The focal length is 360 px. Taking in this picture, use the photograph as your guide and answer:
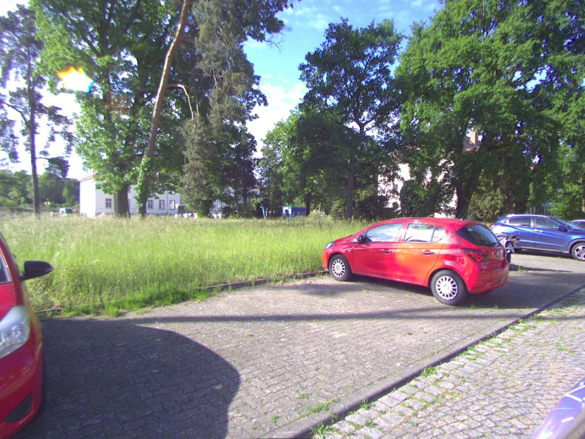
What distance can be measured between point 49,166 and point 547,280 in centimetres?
4190

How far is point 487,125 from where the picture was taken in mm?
30228

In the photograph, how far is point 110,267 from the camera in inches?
255

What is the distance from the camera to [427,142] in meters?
27.6

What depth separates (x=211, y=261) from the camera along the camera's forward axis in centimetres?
828

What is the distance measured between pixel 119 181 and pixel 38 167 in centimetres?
1576

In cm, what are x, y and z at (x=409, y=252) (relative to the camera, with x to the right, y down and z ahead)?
(224, 62, 702)

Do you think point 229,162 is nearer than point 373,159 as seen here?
No

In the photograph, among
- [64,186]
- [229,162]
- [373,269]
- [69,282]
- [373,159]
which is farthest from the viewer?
[229,162]

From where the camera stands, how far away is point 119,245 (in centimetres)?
683

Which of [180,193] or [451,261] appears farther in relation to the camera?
[180,193]

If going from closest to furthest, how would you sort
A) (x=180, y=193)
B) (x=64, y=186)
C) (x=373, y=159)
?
(x=180, y=193)
(x=373, y=159)
(x=64, y=186)

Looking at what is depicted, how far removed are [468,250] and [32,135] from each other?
42.7 metres

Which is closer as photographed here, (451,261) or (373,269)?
(451,261)

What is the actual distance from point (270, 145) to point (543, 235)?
44.0 m

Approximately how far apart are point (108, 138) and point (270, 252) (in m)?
20.6

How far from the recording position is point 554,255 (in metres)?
14.2

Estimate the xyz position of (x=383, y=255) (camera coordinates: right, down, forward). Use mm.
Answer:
(1850, 700, 7430)

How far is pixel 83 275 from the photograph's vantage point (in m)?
6.13

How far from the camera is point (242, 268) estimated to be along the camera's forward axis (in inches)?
315

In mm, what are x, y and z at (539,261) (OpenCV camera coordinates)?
(8373, 1346, 12483)

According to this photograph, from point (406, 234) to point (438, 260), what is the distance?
0.85 meters

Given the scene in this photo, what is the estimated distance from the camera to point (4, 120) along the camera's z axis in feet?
121
